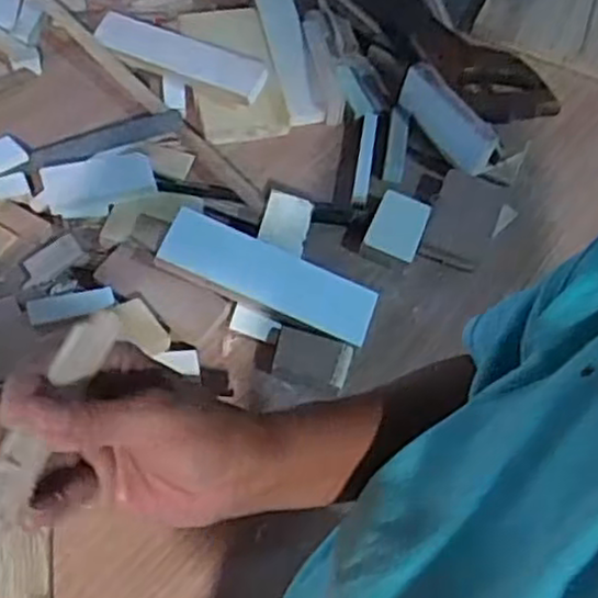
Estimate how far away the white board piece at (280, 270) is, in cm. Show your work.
Opposite edges: (165, 234), (369, 323)
Real span ≈ 20.1 cm
Span in the image = √((369 - 165)² + (323 - 234)²) = 223 px
Focal length ≈ 790 px
Distance = focal length · real span / span in the image = 790 · 20.1 / 223 = 71.2 cm
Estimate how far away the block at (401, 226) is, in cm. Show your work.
Opposite edges: (410, 196), (385, 255)
Real span ≈ 6.2 cm
Span in the image = √((410 - 385)² + (255 - 196)²) = 64 px
Distance = focal length · real span / span in the image = 790 · 6.2 / 64 = 76.5 cm
